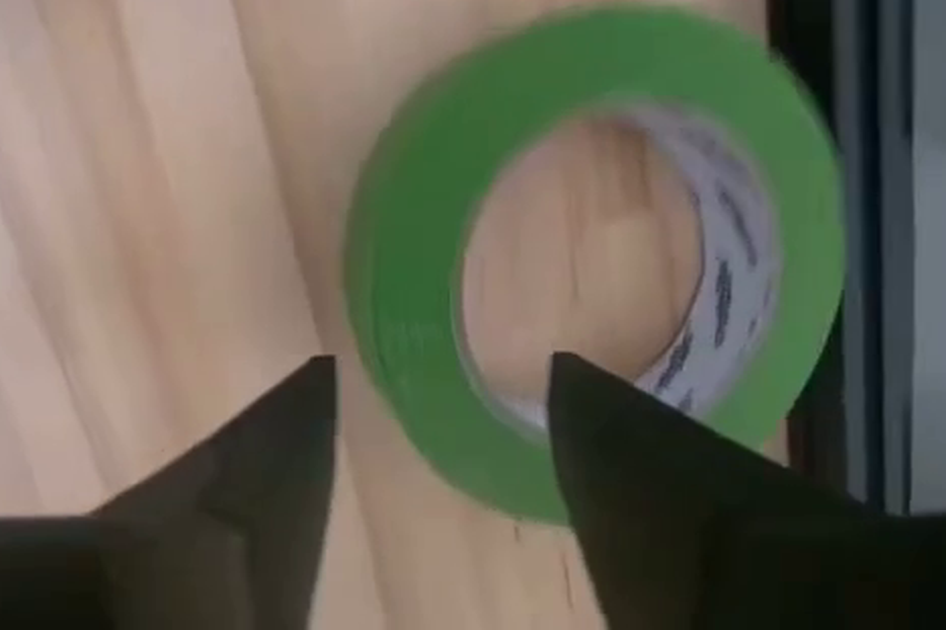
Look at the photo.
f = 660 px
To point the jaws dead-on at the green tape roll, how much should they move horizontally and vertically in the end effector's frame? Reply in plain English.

Approximately 42 mm right and 48 mm up.

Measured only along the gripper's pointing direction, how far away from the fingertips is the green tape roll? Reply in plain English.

Roughly 49 mm ahead of the tips.

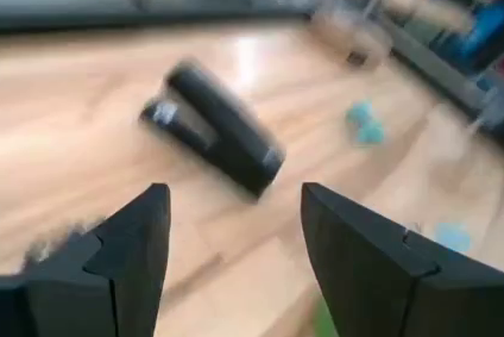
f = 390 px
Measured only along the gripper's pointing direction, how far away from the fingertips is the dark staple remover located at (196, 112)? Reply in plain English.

Roughly 190 mm ahead of the tips.

